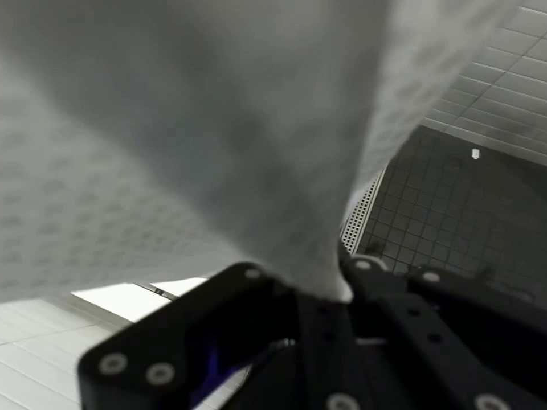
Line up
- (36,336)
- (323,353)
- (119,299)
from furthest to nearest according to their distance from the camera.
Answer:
(119,299), (36,336), (323,353)

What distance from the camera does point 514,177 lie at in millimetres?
1584

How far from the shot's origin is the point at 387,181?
1.583m

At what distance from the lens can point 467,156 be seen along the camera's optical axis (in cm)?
159.8

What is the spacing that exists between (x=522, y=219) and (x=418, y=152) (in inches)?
16.71

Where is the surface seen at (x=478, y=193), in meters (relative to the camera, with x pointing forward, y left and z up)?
(1.571, -0.736, 0.040)

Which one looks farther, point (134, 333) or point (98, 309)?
point (98, 309)

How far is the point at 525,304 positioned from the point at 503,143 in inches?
63.81

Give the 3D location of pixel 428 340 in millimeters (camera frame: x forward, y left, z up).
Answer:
(91, -33, -29)

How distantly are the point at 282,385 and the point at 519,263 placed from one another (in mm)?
1680

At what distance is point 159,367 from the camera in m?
0.085

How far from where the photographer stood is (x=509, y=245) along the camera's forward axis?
1.536 metres

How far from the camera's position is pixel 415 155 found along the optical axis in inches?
63.02

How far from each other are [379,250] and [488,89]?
24.20 inches

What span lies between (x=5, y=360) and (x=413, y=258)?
128.8cm

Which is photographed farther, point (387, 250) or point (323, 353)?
point (387, 250)

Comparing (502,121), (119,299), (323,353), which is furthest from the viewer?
(502,121)

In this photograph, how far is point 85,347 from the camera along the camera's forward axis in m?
0.808

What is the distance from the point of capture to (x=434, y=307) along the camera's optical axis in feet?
0.388

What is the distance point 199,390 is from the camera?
9.5 centimetres

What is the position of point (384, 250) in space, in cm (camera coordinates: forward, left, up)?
(153.2, -39.6, -16.4)

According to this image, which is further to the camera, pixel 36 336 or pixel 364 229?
pixel 364 229

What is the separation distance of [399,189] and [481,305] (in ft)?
4.987
